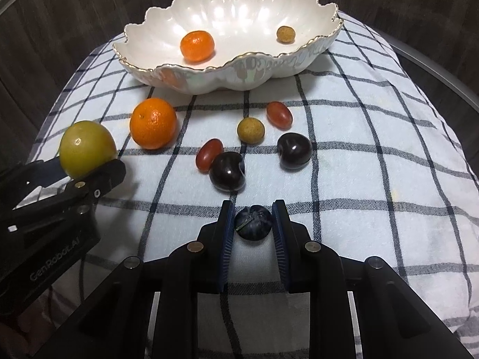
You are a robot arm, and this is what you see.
- Because of the checked cloth @ (388,186), which side of the frame is the safe lane, left or right?
- left
- After a horizontal flip of this frame, like a selfie preview, where would the checked cloth @ (388,186) appear: left or right?
- left
